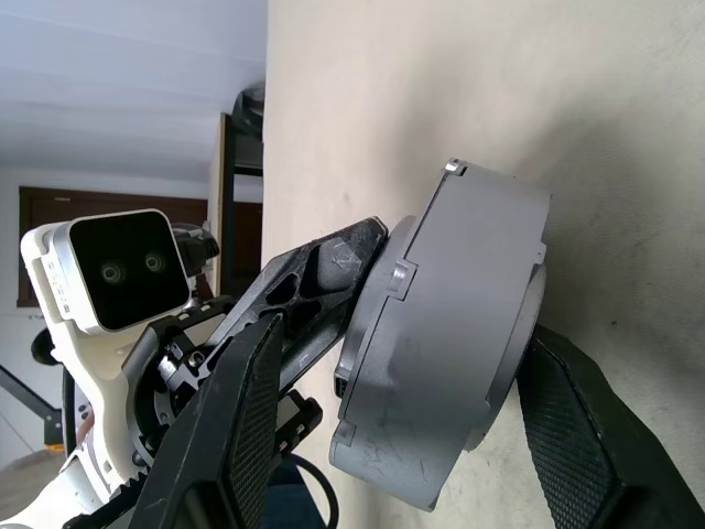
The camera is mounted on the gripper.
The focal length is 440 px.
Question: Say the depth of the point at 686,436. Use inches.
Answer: 3.5 inches

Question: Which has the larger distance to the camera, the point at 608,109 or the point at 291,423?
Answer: the point at 291,423

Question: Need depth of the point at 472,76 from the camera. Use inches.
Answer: 6.8 inches

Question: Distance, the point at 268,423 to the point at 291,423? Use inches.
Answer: 2.9 inches

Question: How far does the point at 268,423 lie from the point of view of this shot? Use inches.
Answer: 3.1 inches

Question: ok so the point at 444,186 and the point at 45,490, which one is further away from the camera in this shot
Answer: the point at 45,490

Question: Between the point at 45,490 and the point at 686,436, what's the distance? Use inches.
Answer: 8.8 inches

